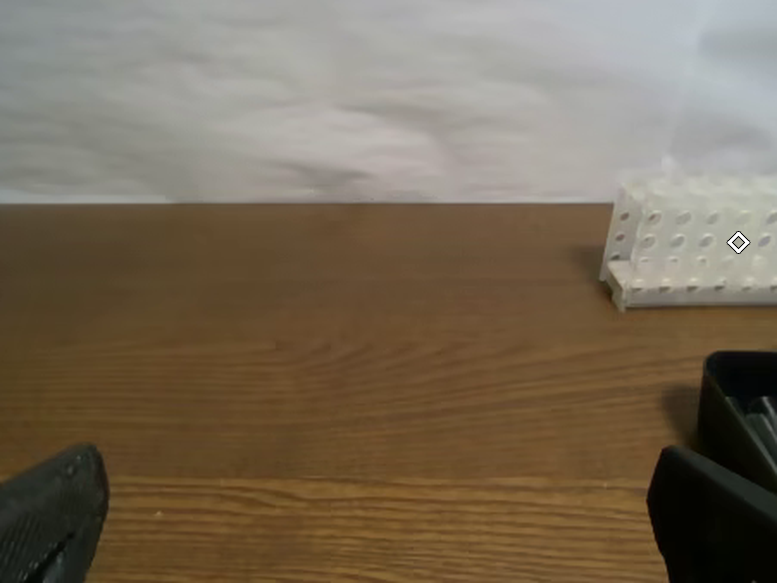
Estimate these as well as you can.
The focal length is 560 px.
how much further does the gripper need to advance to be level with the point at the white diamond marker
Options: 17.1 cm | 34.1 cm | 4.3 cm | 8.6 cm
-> 34.1 cm
